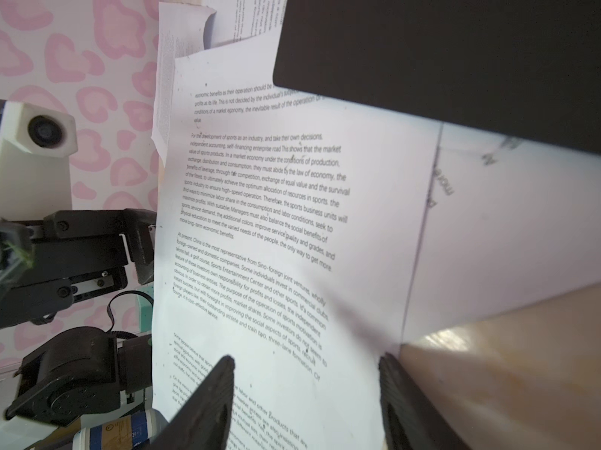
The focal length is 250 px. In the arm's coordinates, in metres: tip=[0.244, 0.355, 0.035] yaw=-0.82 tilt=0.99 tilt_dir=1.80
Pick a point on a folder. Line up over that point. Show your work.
Folder: at (474, 58)
Where the gripper would land: (344, 349)
Error right in the image ≈ 0.046 m
Error up in the image ≈ 0.094 m
Image right, in the arm's axes = (cos(yaw), sin(yaw)) = (cos(-0.82), sin(-0.82)) = (0.682, -0.731)
Image up, in the arm's axes = (-sin(yaw), cos(yaw)) = (0.731, 0.682)
Move = error right * image right + error up * image up = 0.046 * (0.682, -0.731) + 0.094 * (0.731, 0.682) = (0.100, 0.030) m
Target = tip + move = (0.244, 0.355) + (0.100, 0.030) = (0.344, 0.385) m
Distance to move = sqrt(0.100^2 + 0.030^2) = 0.104 m
Lined up before moving (within 0.02 m)? 0.104 >= 0.02, so no
